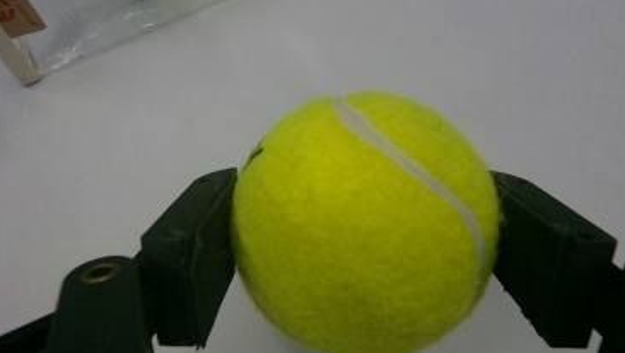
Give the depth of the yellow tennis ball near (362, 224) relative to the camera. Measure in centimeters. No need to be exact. 7 cm.
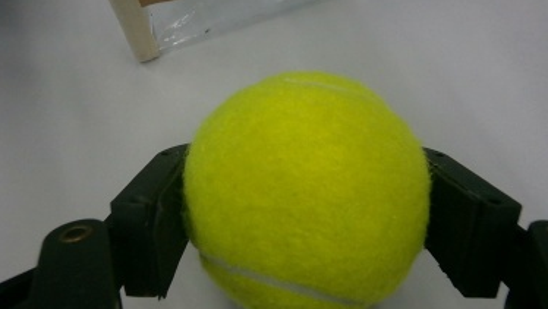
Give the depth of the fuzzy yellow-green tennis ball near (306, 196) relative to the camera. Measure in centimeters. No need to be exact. 6 cm.
